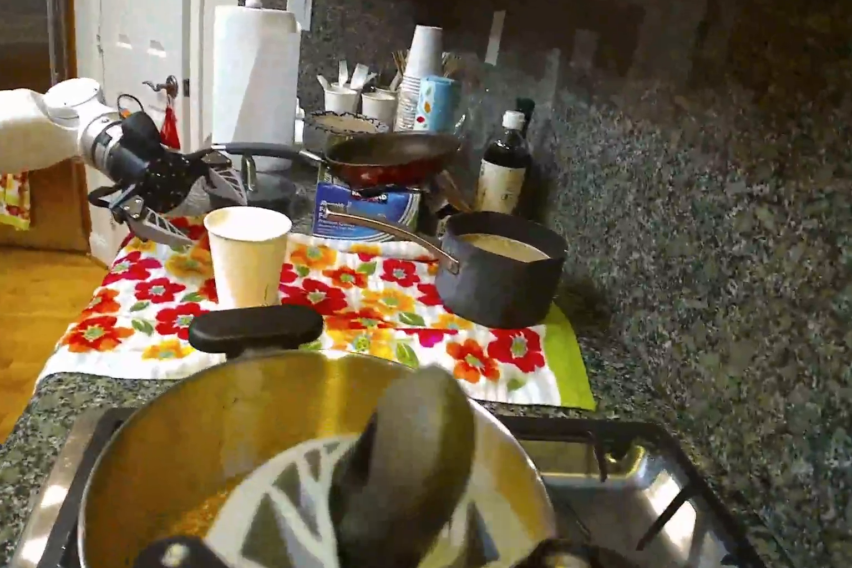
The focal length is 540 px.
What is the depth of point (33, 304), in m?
2.06
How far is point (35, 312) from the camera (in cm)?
202.8
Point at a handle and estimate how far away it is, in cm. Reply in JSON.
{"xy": [340, 214], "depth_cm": 61.7}
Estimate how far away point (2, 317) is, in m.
1.96
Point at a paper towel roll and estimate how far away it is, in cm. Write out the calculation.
Position in the image: (256, 42)
Opposite edges: (214, 68), (297, 71)
Apparent size = sqrt((297 - 214)^2 + (71 - 68)^2) = 83 px
Physical size: about 14.9 cm
Distance from the camera = focal length * physical size / apparent size = 540 * 14.9 / 83 = 96.9 cm
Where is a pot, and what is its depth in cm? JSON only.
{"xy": [492, 290], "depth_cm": 60.2}
